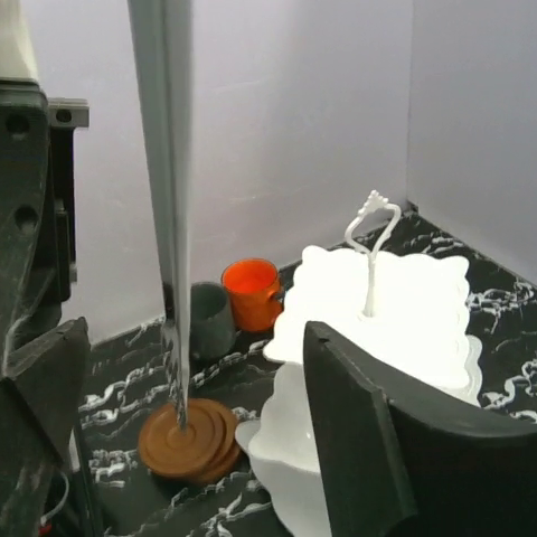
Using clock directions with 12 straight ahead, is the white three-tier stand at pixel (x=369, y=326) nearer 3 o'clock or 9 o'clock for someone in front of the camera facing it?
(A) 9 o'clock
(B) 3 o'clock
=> (A) 9 o'clock
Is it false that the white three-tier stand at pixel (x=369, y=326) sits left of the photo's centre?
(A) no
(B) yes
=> (B) yes
